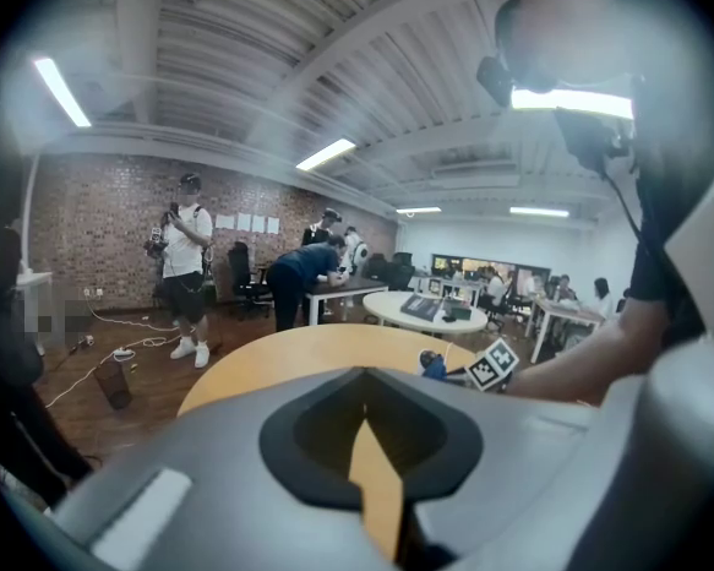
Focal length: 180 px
The spot at pixel (195, 348) sits 4.9ft from the camera.
From the look of it, the spot at pixel (392, 131) is 6.9ft from the camera.
The spot at pixel (268, 156) is at a depth of 7.6ft.
In camera coordinates, the spot at pixel (323, 260) has a depth of 5.3ft.
The z-distance from the camera to the spot at pixel (316, 161) is 7.2ft.
The actual distance between the spot at pixel (250, 244) and the spot at pixel (491, 293) is close to 14.1ft.
